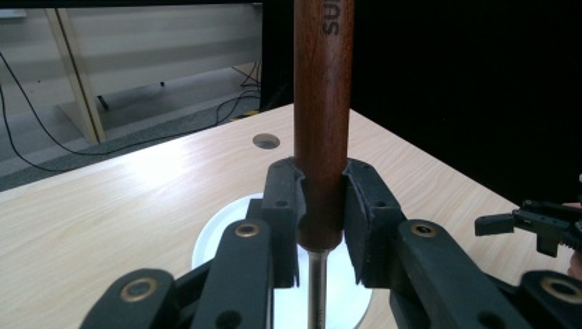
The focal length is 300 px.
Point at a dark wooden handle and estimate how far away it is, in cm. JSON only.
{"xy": [324, 17], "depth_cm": 8.2}
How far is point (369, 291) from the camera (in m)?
0.330
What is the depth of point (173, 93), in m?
1.939
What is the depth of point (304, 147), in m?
0.092
